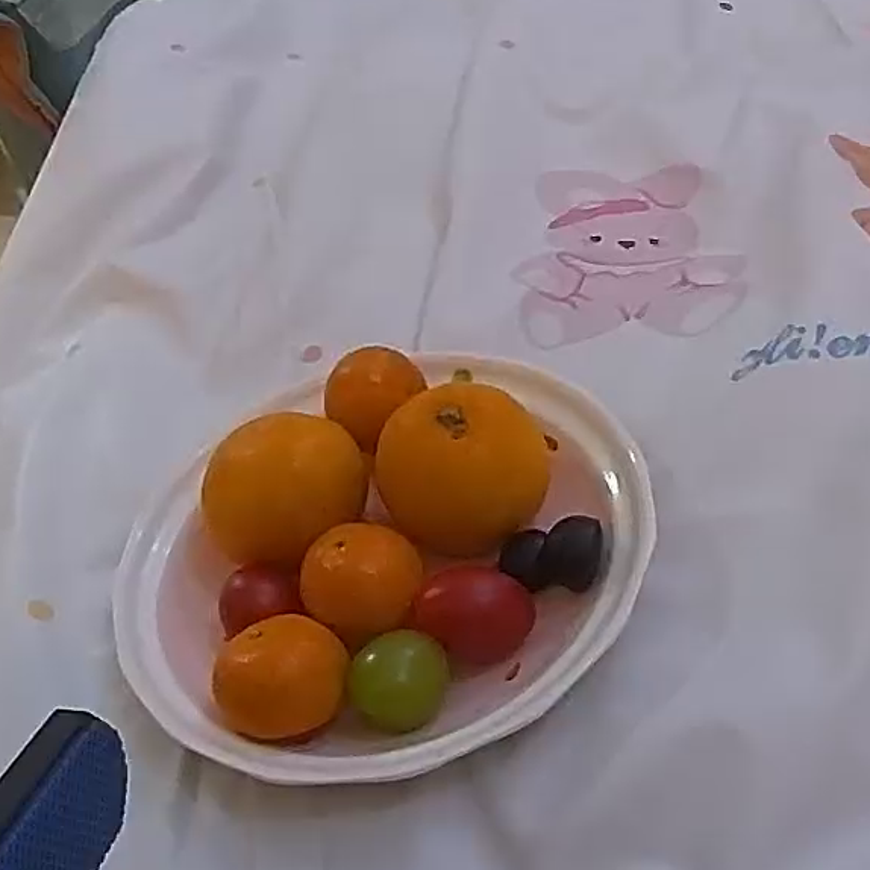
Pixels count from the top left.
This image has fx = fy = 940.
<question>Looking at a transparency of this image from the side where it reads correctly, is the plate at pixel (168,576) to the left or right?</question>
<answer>Left.</answer>
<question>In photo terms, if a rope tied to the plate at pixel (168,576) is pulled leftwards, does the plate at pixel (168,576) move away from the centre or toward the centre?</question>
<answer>Away from the centre.</answer>
